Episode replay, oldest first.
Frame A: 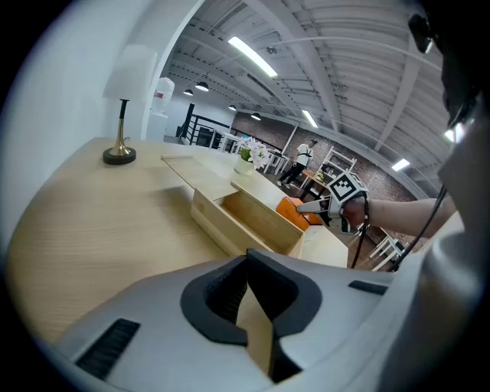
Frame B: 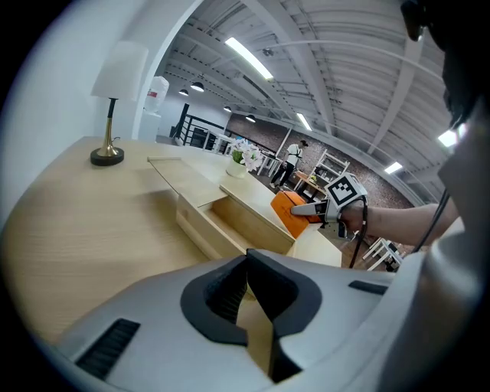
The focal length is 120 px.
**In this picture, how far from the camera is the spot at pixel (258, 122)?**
~4922 mm

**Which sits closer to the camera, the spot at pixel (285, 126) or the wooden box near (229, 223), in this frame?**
the wooden box near (229, 223)

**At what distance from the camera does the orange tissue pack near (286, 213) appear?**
~335 mm

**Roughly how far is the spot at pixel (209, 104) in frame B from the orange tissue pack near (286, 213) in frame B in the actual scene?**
~6139 mm

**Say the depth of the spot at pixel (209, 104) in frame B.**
~4364 mm

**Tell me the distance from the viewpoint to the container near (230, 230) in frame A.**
~191 mm

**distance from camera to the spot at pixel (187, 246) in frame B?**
~195 mm

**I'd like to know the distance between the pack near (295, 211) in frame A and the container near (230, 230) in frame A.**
~242 mm

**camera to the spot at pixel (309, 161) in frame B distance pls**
~4233 mm

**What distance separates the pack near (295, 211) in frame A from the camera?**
~347 mm

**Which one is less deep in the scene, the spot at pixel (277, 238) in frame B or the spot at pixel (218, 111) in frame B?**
the spot at pixel (277, 238) in frame B

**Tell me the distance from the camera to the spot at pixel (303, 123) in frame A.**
~4148 mm

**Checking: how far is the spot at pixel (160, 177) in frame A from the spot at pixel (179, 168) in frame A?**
~111 mm

